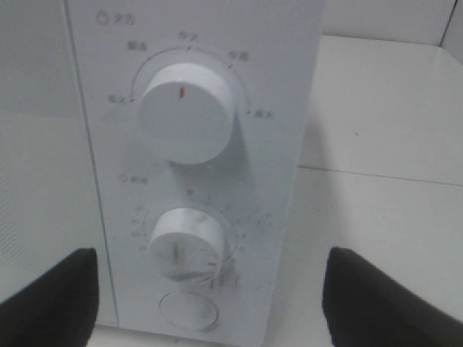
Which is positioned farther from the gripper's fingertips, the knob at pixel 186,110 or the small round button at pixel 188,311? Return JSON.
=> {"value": "small round button"}
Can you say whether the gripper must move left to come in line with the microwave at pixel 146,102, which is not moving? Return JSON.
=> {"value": true}
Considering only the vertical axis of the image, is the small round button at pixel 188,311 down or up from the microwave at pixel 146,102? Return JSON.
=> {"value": "down"}
